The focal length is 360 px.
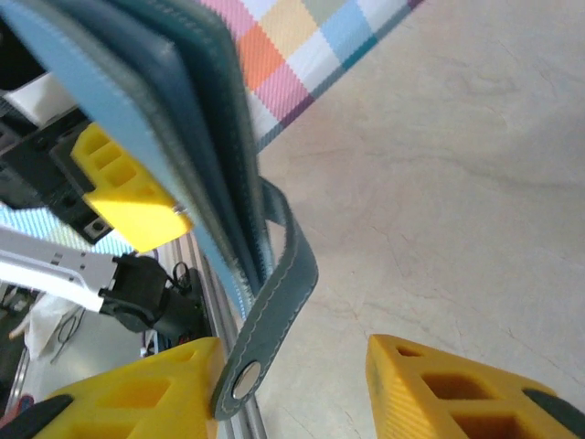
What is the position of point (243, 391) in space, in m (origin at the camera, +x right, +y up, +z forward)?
(-0.011, -0.043, 0.089)

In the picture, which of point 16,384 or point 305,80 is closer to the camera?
point 305,80

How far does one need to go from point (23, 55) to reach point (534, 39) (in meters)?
0.55

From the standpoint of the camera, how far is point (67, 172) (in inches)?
5.58

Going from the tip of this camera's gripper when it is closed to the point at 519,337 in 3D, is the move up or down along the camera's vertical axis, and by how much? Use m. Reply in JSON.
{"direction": "down", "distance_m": 0.061}

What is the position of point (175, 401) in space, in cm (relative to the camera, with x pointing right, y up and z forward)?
(-2.0, -3.1, 6.2)

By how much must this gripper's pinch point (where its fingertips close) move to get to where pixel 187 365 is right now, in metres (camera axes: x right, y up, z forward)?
(-0.023, 0.005, -0.018)

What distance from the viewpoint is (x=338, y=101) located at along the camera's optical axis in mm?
644

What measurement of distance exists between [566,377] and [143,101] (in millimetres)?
336

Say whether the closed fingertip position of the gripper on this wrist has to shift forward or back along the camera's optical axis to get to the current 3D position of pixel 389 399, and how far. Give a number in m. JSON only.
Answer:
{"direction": "back", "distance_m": 0.021}

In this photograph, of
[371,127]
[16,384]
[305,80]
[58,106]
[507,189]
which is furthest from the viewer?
[16,384]

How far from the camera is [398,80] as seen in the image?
57.2 cm

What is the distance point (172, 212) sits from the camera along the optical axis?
12.9cm

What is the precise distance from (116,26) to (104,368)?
0.71 meters

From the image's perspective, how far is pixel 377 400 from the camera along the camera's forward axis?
0.08m

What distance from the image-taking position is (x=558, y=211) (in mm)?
326

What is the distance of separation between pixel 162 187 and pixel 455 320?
30.1 cm

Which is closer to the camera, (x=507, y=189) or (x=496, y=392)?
(x=496, y=392)

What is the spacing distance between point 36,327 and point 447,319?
909 mm

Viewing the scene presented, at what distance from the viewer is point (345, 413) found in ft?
1.13

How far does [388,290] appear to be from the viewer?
386 mm

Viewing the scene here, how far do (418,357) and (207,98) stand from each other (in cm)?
6.7

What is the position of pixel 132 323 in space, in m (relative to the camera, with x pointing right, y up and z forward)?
(-0.204, -0.134, 0.466)

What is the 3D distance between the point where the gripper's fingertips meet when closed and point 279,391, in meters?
0.34

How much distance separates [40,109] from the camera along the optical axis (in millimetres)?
162

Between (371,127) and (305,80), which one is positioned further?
(305,80)

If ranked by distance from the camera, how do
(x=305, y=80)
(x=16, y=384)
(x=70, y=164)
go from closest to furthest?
(x=70, y=164) → (x=305, y=80) → (x=16, y=384)
